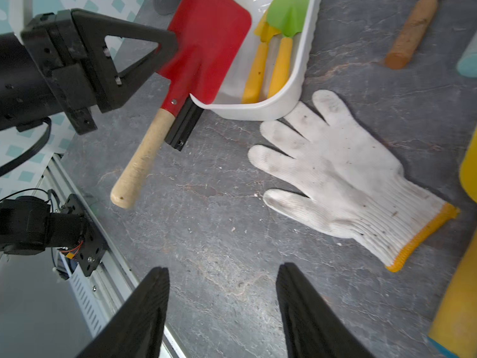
### If someone looked at this image through the back of the sheet, on which side of the glove would they see the yellow plastic shovel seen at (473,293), left or right?
1) left
2) right
1

### Is the yellow plastic shovel closer to the image's left edge than to its right edge?
1) no
2) yes
1

### If this photo were mirrored left to right, would the glove end up on the right half?
1) no
2) yes
1

### Suppose the gripper picks items starting from the bottom of the frame and working up. Which of the yellow plastic shovel or the glove does it pick first?
1) the yellow plastic shovel
2) the glove
1

